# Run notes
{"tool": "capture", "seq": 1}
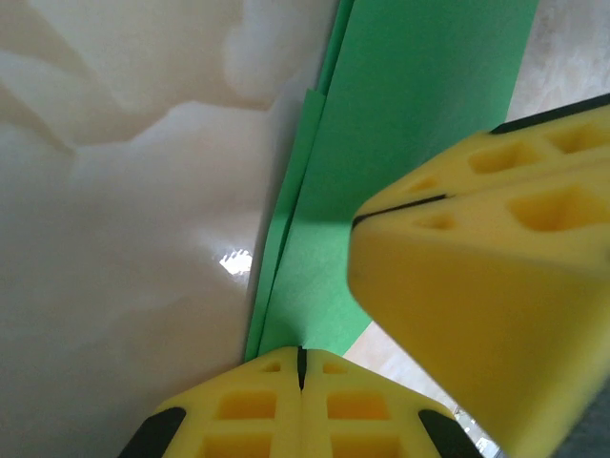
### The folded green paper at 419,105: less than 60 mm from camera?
No.

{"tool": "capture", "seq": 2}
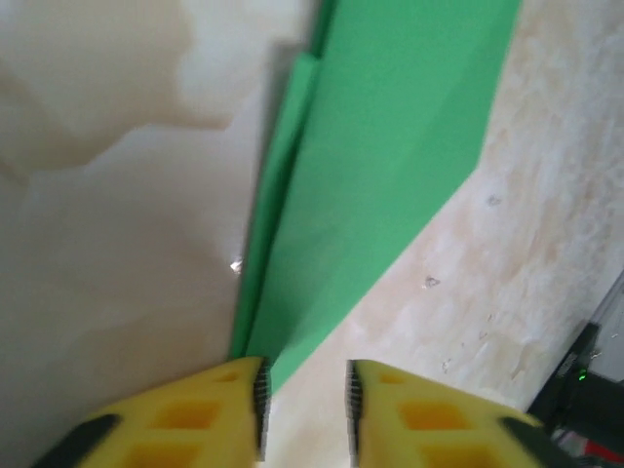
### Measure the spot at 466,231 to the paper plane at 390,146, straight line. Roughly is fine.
It's about 72 mm.

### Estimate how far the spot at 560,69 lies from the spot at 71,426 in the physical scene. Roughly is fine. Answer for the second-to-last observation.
Roughly 214 mm in a straight line.

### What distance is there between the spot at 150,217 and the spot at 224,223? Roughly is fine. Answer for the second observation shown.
16 mm

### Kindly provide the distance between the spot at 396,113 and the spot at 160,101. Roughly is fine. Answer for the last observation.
Just about 64 mm.

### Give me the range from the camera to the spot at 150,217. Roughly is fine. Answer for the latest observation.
Estimated at 70 mm.

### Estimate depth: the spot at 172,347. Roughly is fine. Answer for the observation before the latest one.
Maybe 72 mm.

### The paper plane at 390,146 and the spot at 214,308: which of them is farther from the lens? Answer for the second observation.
Farther: the paper plane at 390,146

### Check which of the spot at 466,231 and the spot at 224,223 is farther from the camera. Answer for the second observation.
The spot at 466,231.

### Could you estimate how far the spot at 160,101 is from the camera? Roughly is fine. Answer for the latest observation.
Approximately 66 mm.

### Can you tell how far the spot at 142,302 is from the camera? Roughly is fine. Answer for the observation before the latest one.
The spot at 142,302 sits about 65 mm away.

